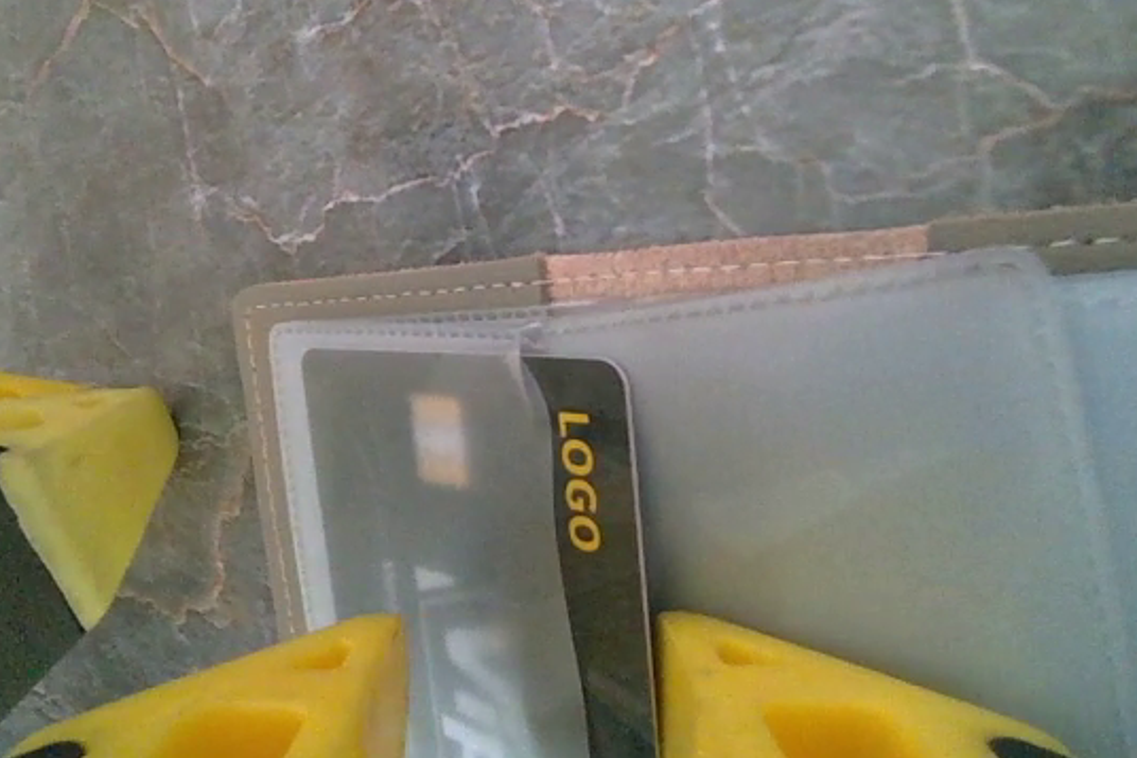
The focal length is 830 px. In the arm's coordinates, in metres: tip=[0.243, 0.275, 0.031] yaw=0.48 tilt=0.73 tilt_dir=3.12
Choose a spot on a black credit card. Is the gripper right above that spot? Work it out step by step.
Black credit card: pixel (599, 538)
Spot straight below the gripper: (576, 622)
Error right in the picture: about 0.003 m
Error up in the picture: about 0.012 m
Picture right, in the arm's axes = (cos(yaw), sin(yaw)) = (cos(0.48), sin(0.48)) = (0.887, 0.462)
Picture up, in the arm's axes = (-sin(yaw), cos(yaw)) = (-0.462, 0.887)
Move = error right * picture right + error up * picture up = 0.003 * (0.887, 0.462) + 0.012 * (-0.462, 0.887) = (-0.003, 0.012) m
Goal = tip + move = (0.243, 0.275) + (-0.003, 0.012) = (0.240, 0.287) m
Length of the move = sqrt((-0.003)^2 + 0.012^2) = 0.012 m
Lined up (within 0.02 m)? 0.012 < 0.02, so yes
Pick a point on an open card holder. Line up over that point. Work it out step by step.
Open card holder: pixel (397, 287)
Spot straight below the gripper: (576, 622)
Error right in the picture: about -0.036 m
Error up in the picture: about 0.039 m
Picture right, in the arm's axes = (cos(yaw), sin(yaw)) = (cos(0.48), sin(0.48)) = (0.887, 0.462)
Picture up, in the arm's axes = (-sin(yaw), cos(yaw)) = (-0.462, 0.887)
Move = error right * picture right + error up * picture up = -0.036 * (0.887, 0.462) + 0.039 * (-0.462, 0.887) = (-0.050, 0.018) m
Goal = tip + move = (0.243, 0.275) + (-0.050, 0.018) = (0.193, 0.293) m
Length of the move = sqrt((-0.050)^2 + 0.018^2) = 0.053 m
Already lined up (within 0.02 m)? 0.053 >= 0.02, so no
